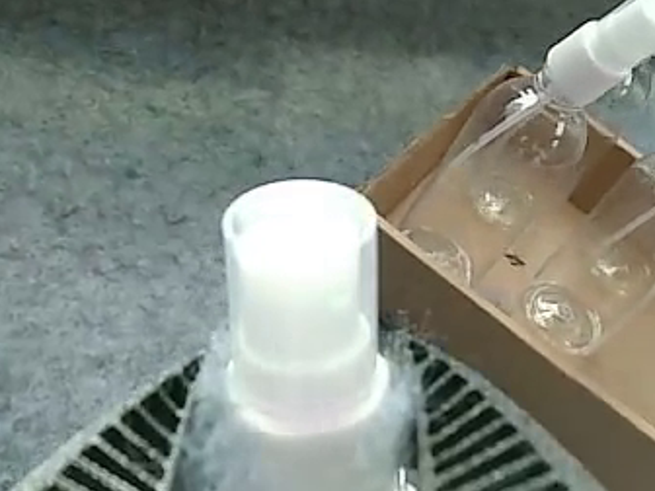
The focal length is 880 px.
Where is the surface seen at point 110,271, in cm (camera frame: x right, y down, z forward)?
(-7.5, 0.9, 30.2)

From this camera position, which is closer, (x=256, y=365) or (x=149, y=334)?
(x=256, y=365)

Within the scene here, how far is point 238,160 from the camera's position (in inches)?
14.16

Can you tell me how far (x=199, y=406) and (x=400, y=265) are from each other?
0.737 feet

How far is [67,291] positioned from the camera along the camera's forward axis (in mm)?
292

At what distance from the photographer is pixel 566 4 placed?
1.793ft

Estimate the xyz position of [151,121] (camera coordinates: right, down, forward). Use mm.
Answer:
(-72, -50, 355)

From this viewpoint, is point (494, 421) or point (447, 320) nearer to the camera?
point (494, 421)

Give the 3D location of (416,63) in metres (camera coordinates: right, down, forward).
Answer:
(0.045, -0.093, 0.449)

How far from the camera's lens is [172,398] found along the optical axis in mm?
118

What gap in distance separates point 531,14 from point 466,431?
458 mm

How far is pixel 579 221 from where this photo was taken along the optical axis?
41.1cm

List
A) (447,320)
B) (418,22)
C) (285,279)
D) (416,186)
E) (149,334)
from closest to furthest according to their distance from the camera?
(285,279)
(149,334)
(447,320)
(416,186)
(418,22)

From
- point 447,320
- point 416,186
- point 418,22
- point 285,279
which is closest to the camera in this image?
point 285,279

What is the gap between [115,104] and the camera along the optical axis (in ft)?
1.163

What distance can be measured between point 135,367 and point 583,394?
0.519ft

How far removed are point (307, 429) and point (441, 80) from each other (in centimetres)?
35.8

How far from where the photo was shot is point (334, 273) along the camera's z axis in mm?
100

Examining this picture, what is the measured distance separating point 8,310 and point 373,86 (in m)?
0.214

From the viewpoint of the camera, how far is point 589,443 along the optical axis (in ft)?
1.077

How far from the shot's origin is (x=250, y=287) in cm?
10.3

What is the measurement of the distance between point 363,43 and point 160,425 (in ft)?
1.170
